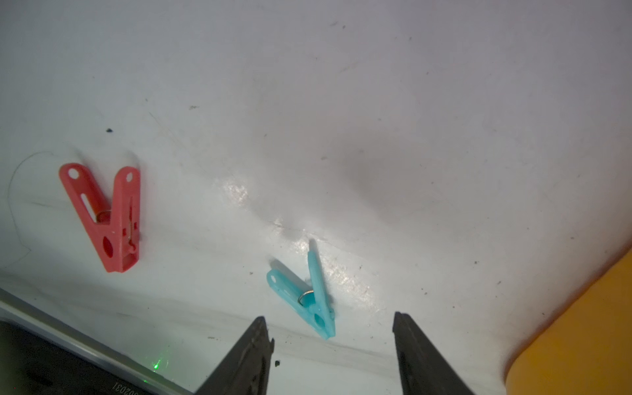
Pulling a blind down over this picture from the top, which disappears first: the red clothespin @ (113,231) or the teal clothespin @ (310,303)?
A) the teal clothespin B) the red clothespin
=> B)
If a vertical crop line were drawn between the red clothespin @ (113,231) and the teal clothespin @ (310,303), which side, left or right, should you keep to retain the red clothespin @ (113,231)?
A) left B) right
=> A)
If a tool sits on the right side of the red clothespin @ (113,231) in the camera's view and pushes it sideways, will the red clothespin @ (113,231) move away from the gripper?
A) yes B) no
=> A)
